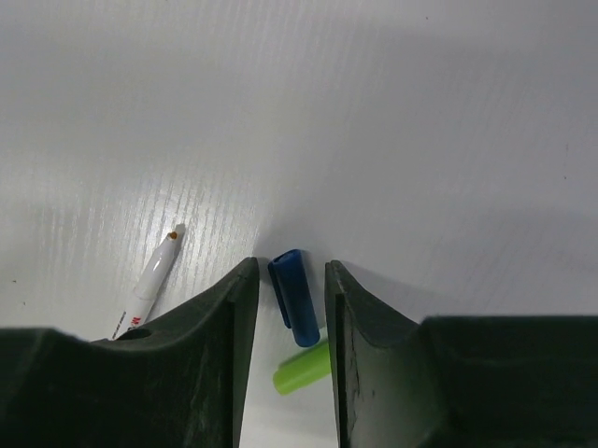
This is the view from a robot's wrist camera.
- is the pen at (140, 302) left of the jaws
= Yes.
